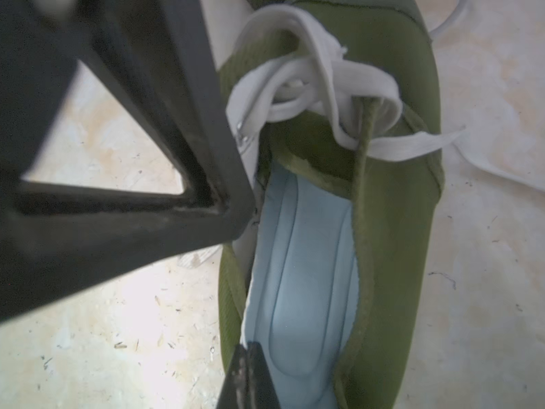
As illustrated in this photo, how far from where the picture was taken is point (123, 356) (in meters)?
0.135

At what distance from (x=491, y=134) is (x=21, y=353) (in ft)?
1.133

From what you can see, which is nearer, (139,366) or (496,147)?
(139,366)

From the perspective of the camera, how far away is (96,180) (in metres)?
0.158

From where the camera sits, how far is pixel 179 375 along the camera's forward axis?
13.4 cm

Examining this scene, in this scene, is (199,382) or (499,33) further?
(499,33)

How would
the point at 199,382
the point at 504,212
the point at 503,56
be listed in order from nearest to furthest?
the point at 199,382
the point at 504,212
the point at 503,56

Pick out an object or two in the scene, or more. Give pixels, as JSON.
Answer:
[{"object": "light blue insole", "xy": [307, 266]}]

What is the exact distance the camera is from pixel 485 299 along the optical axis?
151mm

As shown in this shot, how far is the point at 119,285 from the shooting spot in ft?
0.472

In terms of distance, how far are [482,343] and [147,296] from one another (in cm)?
20.8

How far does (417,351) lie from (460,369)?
0.081 feet

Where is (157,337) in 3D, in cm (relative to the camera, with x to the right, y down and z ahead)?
(-7.5, 8.0, 13.8)

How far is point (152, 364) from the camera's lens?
0.441 feet

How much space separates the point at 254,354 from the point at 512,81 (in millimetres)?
238

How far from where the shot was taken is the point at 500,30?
191 millimetres

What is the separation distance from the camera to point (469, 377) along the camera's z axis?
14.1cm

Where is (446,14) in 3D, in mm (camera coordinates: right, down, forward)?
(128, -132, 193)
